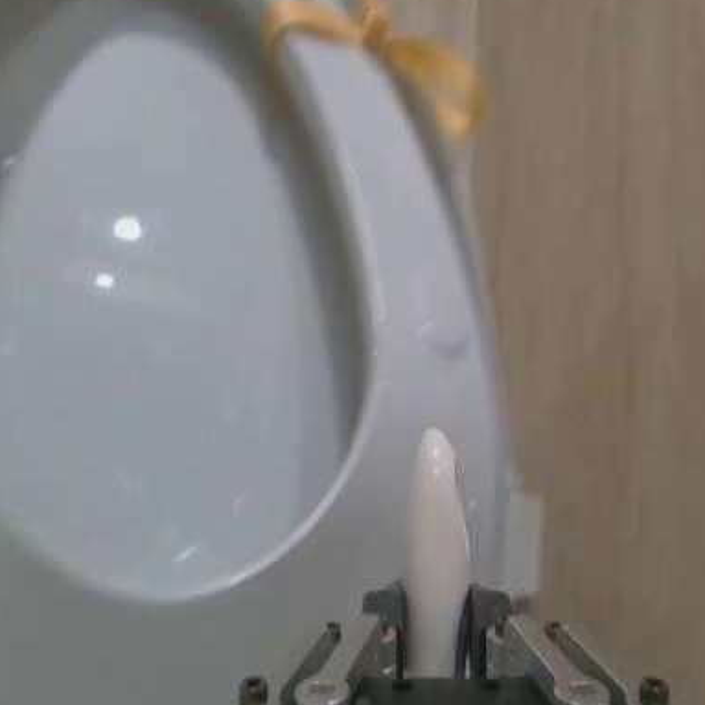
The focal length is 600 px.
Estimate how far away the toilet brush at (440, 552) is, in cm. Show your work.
Actual size ≈ 1.9 cm
Edge pixels: (409, 552), (470, 552)
Apparent size = 470 - 409 = 61 px
Distance from the camera = focal length · actual size / apparent size = 600 · 1.9 / 61 = 18.7 cm
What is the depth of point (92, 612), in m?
0.23
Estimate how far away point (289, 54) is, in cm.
37.7
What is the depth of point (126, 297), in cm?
31.3
